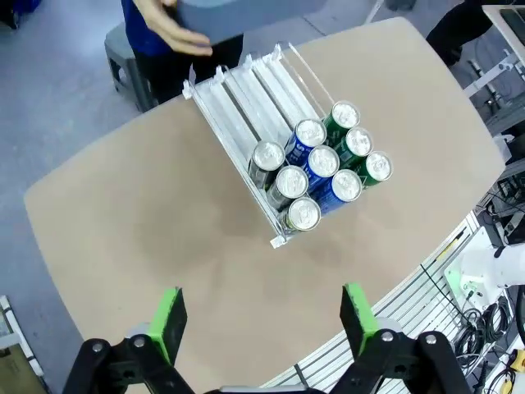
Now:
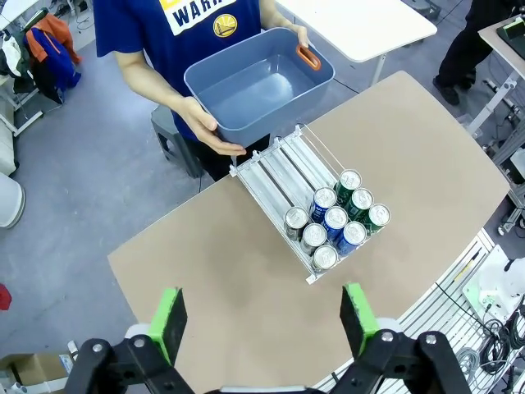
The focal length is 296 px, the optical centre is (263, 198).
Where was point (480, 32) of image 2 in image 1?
[483, 7]
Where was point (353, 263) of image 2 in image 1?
[331, 227]
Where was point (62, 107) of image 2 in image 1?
[16, 32]
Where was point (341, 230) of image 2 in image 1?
[329, 179]
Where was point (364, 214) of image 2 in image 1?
[357, 163]
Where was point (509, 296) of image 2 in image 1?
[494, 286]
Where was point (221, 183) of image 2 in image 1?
[171, 105]
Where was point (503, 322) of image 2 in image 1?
[481, 313]
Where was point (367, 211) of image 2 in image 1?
[362, 159]
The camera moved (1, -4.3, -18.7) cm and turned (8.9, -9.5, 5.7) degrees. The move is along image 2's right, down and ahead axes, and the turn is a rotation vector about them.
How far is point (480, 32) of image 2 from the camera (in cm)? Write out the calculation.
Same point in image 1: (483, 7)
Lens distortion: too large to triangulate
Depth: about 110.4 cm
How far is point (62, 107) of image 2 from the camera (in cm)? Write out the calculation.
Same point in image 1: (16, 32)
Lens distortion: too large to triangulate
Depth: about 213.7 cm
